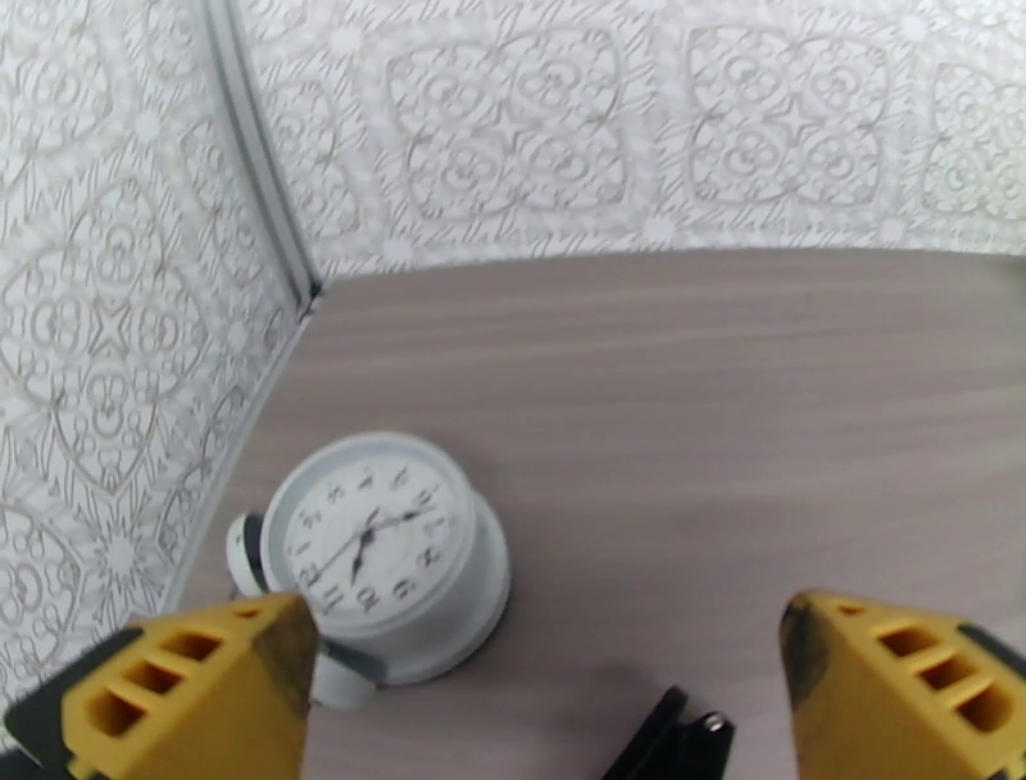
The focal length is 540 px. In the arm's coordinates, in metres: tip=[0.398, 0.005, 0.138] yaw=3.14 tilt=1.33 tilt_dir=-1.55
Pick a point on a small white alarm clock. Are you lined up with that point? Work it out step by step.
Small white alarm clock: pixel (385, 552)
Where the gripper would land if it went straight down: (575, 740)
Offset right in the picture ≈ -0.076 m
Offset up in the picture ≈ 0.074 m
Picture right, in the arm's axes = (cos(yaw), sin(yaw)) = (cos(3.14), sin(3.14)) = (-1.000, 0.002)
Picture up, in the arm's axes = (-sin(yaw), cos(yaw)) = (-0.002, -1.000)
Move = offset right × picture right + offset up × picture up = -0.076 × (-1.000, 0.002) + 0.074 × (-0.002, -1.000) = (0.076, -0.074) m
New position = tip + move = (0.398, 0.005) + (0.076, -0.074) = (0.474, -0.069) m
Length of the move = √(0.076² + (-0.074)²) = 0.106 m
Lined up (within 0.02 m)? 0.106 ≥ 0.02, so no
